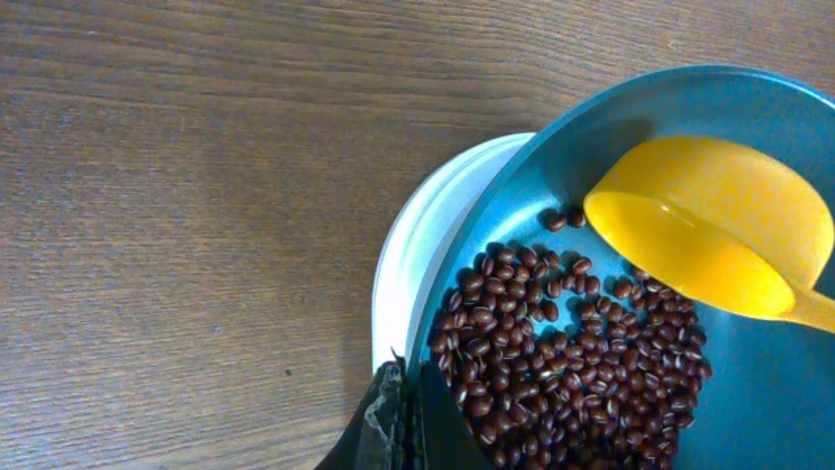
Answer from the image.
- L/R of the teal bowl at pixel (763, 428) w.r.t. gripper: Right
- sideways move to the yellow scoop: Right: 2.9 inches
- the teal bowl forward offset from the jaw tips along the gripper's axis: 1.6 inches
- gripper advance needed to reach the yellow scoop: 1.1 inches
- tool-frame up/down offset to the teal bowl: Down: 2.5 inches
